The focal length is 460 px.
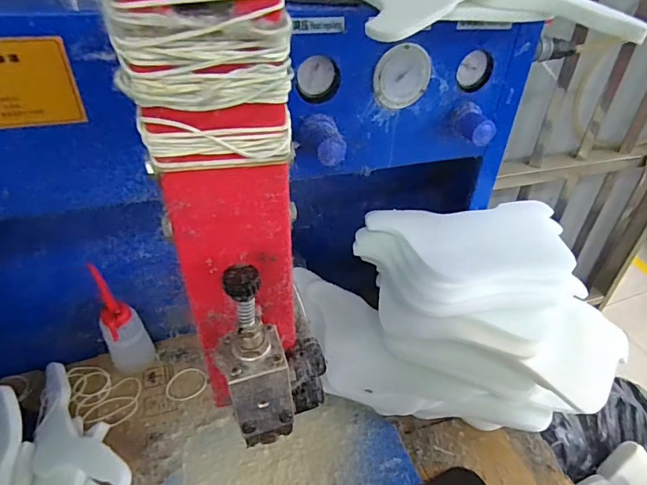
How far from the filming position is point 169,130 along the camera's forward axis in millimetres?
198

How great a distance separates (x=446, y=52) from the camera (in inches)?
16.83

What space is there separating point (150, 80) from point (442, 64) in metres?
0.326

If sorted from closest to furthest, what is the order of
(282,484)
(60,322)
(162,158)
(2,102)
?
(162,158), (2,102), (282,484), (60,322)

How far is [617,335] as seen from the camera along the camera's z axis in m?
0.525

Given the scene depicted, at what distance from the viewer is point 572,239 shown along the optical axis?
916 millimetres

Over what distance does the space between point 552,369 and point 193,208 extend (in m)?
0.416

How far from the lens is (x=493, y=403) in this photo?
1.703 ft

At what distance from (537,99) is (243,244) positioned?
62.3cm

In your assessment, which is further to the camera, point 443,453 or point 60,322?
point 60,322

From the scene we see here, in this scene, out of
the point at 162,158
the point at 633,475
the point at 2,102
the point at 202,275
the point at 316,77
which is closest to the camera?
the point at 162,158

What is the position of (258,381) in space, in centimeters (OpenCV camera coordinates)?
(-3.7, 8.0, 26.1)

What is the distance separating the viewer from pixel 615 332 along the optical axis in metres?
0.524

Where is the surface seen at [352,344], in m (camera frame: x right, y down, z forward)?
(0.038, 0.130, 0.570)

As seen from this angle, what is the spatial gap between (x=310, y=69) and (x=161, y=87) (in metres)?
0.252

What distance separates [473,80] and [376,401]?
14.78 inches

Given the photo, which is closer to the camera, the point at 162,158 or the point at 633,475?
the point at 162,158

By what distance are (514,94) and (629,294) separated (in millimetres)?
1626

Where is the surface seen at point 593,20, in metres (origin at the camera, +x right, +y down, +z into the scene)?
(0.230, -0.188, 0.381)

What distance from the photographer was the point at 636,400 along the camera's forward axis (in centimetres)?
83.8

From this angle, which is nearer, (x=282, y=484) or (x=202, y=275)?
(x=202, y=275)

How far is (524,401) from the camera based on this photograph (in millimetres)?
518

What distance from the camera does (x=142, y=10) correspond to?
0.556 ft
